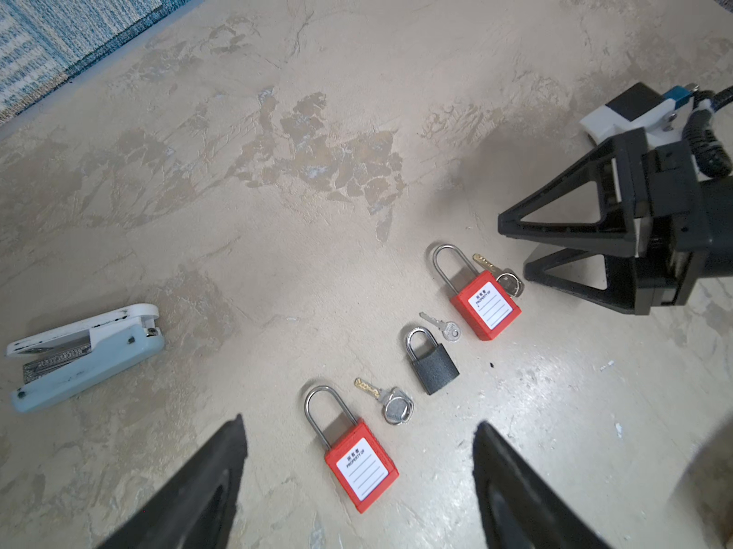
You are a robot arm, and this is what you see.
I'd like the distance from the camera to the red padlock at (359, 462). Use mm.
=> Estimated at 231mm.
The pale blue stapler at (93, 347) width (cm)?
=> The pale blue stapler at (93, 347): about 4.7cm.
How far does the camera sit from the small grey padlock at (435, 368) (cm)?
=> The camera is 25.8cm from the small grey padlock at (435, 368).
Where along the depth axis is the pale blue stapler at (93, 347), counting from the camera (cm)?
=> Depth: 23.5cm.
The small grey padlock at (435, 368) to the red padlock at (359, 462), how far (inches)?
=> Around 3.5in, point to point.
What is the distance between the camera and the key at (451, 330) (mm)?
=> It's 279mm away.
